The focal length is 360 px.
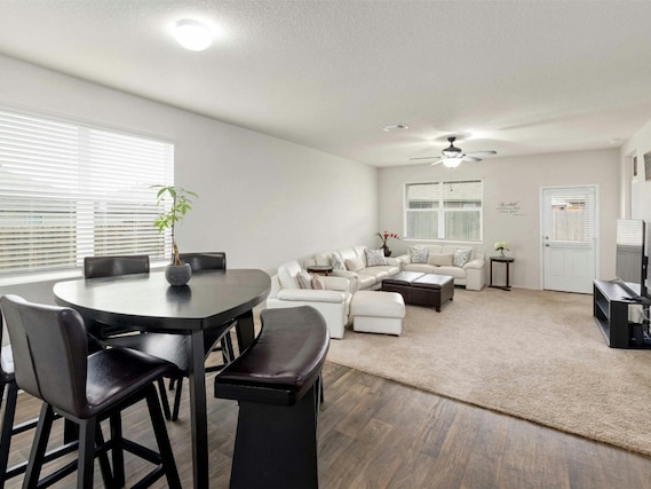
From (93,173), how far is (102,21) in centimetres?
143

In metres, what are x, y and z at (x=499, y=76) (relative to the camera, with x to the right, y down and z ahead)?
(1.42, -1.38, 2.99)

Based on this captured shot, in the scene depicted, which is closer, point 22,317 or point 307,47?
point 22,317

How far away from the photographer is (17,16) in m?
2.04

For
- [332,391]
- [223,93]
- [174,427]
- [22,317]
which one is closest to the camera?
[22,317]

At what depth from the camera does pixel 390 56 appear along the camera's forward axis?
2619mm

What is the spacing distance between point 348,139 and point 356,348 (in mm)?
3105

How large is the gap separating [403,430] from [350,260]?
4.19 m

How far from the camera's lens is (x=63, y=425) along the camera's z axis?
86.5 inches

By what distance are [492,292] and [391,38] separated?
5295 mm

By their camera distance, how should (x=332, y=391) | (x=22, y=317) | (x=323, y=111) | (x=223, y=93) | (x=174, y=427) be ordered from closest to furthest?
(x=22, y=317) → (x=174, y=427) → (x=332, y=391) → (x=223, y=93) → (x=323, y=111)

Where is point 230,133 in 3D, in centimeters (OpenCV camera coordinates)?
(-118, -137, 440)

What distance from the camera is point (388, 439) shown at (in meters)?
2.16

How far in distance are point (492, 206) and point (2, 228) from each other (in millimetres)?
7316

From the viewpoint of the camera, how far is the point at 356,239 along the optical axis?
753 centimetres

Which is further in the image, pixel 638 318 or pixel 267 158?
pixel 267 158

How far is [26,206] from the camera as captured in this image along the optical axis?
8.89 ft

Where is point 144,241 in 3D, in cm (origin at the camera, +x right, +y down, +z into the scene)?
(-183, -3, 356)

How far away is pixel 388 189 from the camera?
27.2ft

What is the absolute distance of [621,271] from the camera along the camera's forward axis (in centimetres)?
452

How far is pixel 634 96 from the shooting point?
139 inches

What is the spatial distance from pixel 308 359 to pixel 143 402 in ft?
6.32

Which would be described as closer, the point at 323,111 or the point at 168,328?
the point at 168,328
